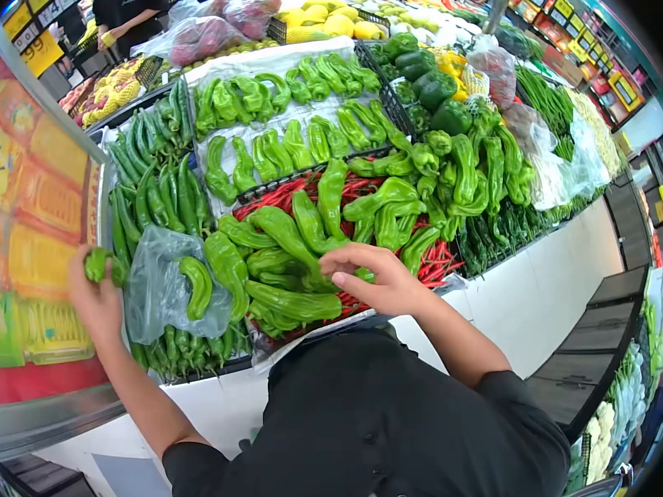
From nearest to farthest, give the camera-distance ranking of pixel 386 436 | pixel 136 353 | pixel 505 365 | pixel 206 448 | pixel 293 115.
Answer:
pixel 386 436
pixel 206 448
pixel 505 365
pixel 136 353
pixel 293 115

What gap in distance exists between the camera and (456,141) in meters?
0.469

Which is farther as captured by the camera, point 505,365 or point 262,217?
point 262,217

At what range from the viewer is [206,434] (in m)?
1.149

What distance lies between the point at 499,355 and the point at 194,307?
0.520m

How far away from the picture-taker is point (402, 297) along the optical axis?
0.298 metres

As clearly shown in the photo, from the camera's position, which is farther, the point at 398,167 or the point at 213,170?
the point at 213,170

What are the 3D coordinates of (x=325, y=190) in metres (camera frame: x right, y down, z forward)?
(-0.011, -0.104, 0.454)

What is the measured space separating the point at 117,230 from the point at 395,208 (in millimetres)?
569

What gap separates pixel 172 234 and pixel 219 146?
0.274 metres

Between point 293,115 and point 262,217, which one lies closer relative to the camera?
point 262,217

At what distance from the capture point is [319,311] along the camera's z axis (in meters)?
0.469

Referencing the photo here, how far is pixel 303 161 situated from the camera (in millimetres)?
564

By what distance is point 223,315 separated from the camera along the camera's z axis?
0.413m

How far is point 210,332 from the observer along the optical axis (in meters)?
0.411

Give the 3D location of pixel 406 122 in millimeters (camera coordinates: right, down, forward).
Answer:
(196, -319, 575)

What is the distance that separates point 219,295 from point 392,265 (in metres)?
0.316

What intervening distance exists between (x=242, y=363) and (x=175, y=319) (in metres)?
0.184

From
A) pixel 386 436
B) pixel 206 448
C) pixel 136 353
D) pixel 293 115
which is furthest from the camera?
pixel 293 115

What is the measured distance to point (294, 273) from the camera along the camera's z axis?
0.472 m

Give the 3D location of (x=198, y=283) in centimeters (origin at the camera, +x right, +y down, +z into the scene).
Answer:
(-24.8, 6.4, 42.7)

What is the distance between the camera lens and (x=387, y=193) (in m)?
0.442

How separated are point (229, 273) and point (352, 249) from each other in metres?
0.236
